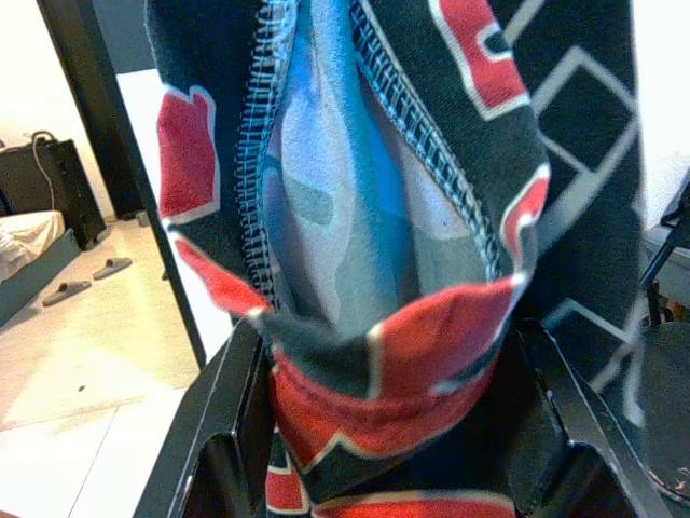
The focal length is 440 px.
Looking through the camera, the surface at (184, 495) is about 6.4 centimetres away.
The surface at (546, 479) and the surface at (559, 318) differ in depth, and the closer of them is the surface at (546, 479).
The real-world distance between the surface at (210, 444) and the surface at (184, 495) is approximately 0.8 centimetres.
